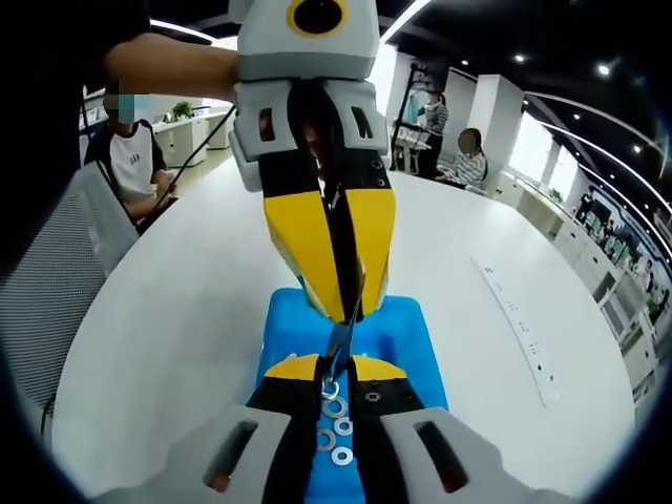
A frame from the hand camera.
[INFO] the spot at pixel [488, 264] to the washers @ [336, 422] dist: 37.6 cm
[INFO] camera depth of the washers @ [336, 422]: 13.2 cm
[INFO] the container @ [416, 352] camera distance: 15.8 cm
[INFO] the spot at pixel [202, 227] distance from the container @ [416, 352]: 33.3 cm
